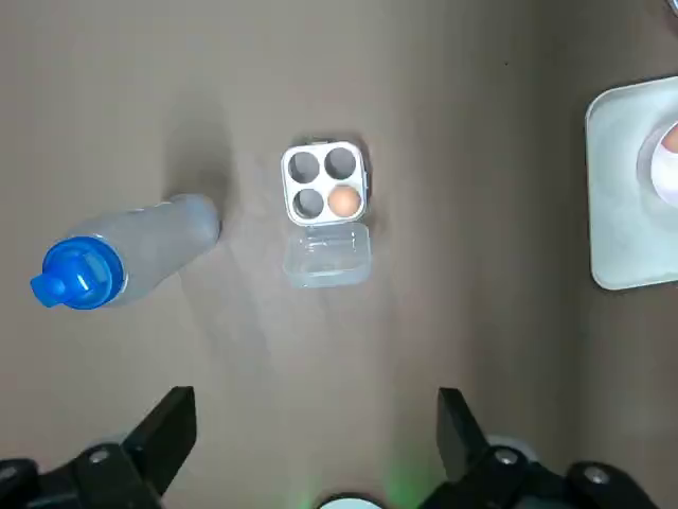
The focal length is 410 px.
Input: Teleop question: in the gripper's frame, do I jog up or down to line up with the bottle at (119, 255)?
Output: The gripper should go up.
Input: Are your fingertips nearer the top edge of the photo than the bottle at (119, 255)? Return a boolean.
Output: False.
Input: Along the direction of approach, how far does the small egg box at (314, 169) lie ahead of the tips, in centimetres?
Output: 39.2 centimetres along the approach axis.
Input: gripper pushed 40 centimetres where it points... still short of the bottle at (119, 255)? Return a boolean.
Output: false
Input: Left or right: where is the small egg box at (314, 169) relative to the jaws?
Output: My answer: left.
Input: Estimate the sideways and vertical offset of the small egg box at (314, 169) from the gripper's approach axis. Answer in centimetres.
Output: Move 3.3 centimetres left and 12.0 centimetres up.
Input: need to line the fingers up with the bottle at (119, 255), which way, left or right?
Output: It's left for the bottle at (119, 255).
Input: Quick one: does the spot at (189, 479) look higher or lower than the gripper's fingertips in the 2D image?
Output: In the 2D image, the spot at (189, 479) appears lower than the gripper's fingertips.
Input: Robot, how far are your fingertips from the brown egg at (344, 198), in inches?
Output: It's 14.7 inches.
